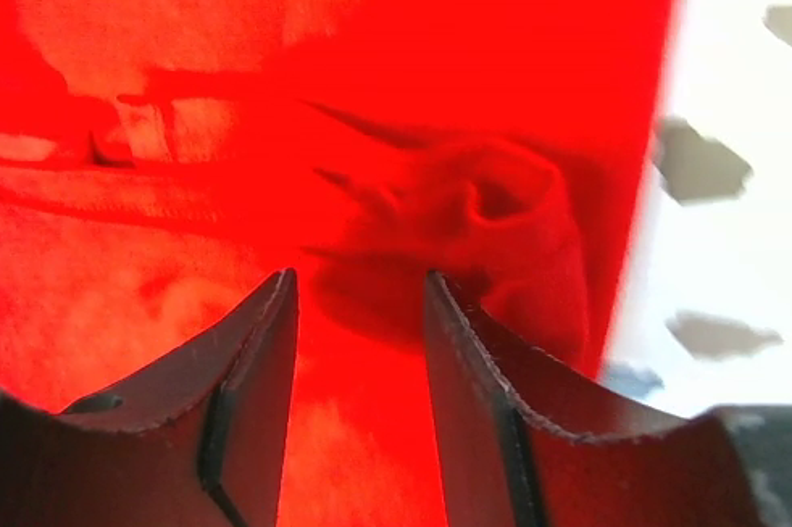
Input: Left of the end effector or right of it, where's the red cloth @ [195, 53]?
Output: I'd say left.
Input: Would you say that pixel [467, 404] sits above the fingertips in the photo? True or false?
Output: False.
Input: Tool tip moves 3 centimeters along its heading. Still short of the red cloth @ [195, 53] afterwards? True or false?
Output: true
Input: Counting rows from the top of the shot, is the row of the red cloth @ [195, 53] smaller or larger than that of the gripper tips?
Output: The row number is smaller for the red cloth @ [195, 53].
